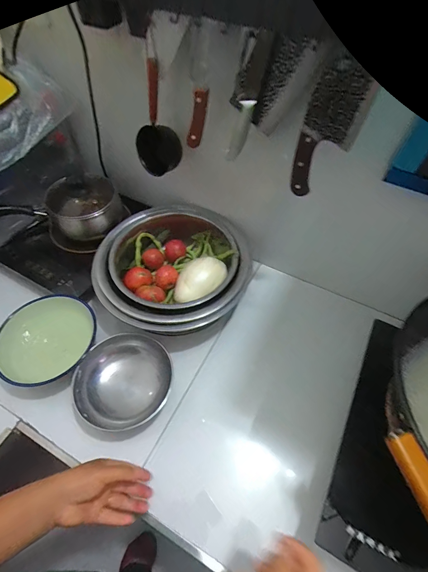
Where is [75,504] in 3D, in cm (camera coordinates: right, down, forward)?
(-18.0, 28.4, 38.9)

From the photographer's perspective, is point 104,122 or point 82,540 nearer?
point 104,122

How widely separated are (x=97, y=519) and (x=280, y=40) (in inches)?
27.47

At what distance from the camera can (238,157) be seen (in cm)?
55.0

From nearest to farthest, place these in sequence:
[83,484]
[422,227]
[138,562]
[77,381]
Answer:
[83,484]
[77,381]
[422,227]
[138,562]

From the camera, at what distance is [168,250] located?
0.77 metres

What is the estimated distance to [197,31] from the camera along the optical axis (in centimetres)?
43.5

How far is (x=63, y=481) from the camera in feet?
1.28

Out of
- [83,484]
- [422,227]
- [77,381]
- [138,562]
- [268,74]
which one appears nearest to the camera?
[83,484]

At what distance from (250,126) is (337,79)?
0.15 metres

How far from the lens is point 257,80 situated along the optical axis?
1.504ft

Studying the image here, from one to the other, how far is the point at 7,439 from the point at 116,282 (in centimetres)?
36.0

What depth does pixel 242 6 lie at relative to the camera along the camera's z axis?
1.260 ft

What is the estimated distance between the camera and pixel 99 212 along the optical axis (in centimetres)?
72.9

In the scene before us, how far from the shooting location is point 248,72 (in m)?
0.45

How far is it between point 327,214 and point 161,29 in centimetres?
49.1

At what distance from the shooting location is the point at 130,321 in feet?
1.98

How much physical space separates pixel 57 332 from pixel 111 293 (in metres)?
0.18

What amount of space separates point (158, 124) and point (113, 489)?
0.64m

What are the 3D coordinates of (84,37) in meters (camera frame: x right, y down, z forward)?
(-0.223, -0.426, 0.515)

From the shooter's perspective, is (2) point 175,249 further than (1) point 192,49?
Yes

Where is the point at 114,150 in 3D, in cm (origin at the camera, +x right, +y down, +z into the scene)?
(-26.9, -36.5, 80.8)

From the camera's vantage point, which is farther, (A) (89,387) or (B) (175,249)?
(B) (175,249)
